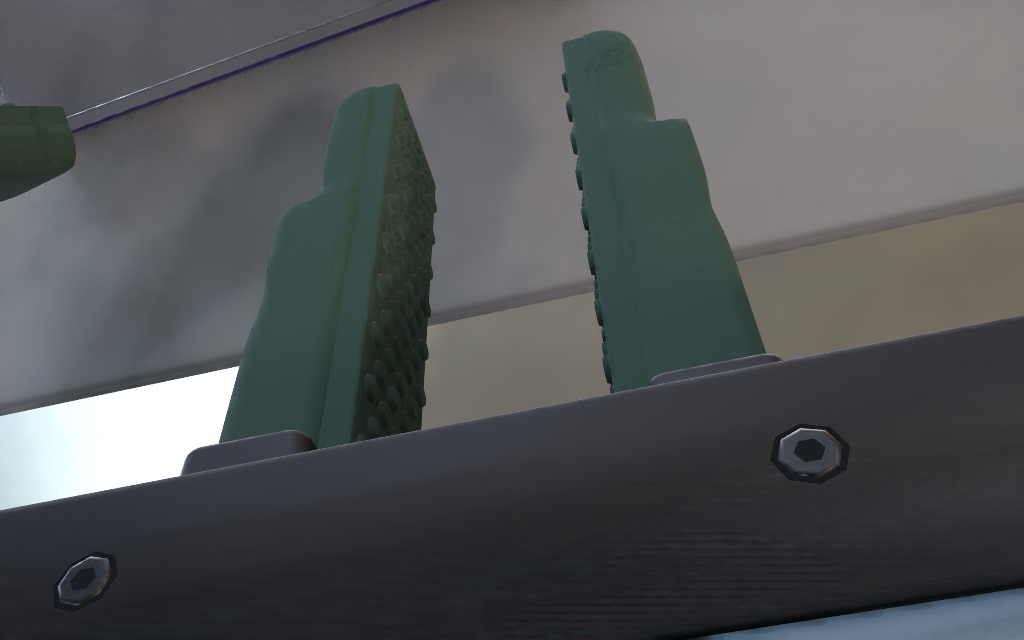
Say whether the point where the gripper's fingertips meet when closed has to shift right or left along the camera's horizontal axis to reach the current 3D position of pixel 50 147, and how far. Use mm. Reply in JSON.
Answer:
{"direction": "left", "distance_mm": 70}

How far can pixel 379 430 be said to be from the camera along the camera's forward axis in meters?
0.097

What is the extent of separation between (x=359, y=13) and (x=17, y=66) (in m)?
0.070

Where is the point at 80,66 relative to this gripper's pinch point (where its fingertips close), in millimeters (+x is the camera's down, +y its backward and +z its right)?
(-18, -36, -82)

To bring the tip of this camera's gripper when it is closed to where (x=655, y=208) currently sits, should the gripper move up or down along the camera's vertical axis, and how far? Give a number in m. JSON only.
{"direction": "down", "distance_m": 0.020}

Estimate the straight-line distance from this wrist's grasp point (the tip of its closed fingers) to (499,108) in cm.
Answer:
4.1

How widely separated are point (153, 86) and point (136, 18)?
1.3cm

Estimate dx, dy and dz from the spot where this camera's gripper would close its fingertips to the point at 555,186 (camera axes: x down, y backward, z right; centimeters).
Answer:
(0.5, -4.0, 1.1)

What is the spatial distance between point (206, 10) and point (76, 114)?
3.4 cm

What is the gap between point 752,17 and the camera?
18.2cm

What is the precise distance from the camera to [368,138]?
0.436ft

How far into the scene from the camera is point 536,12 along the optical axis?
7.35 inches

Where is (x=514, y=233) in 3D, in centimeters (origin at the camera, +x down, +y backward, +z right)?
(-1.8, -19.2, 0.1)

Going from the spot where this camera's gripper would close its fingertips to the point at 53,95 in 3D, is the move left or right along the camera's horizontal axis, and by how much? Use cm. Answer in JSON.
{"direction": "left", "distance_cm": 8.8}

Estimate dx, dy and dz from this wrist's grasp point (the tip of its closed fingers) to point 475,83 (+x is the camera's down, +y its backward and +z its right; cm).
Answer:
(-1.5, -4.0, -0.5)

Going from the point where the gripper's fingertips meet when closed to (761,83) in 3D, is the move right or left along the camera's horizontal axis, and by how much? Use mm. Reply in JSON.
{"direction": "right", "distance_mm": 51}

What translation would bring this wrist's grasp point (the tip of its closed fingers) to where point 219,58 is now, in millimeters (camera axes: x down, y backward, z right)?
(-18, -33, -54)

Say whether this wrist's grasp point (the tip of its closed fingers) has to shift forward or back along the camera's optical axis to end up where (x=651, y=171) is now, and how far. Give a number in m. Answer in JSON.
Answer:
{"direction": "back", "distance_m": 0.041}

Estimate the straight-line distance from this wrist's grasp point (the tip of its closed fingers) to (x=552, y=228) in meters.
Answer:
0.045

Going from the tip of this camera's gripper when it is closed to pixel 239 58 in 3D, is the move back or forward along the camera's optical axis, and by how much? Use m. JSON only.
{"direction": "forward", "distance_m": 0.034}
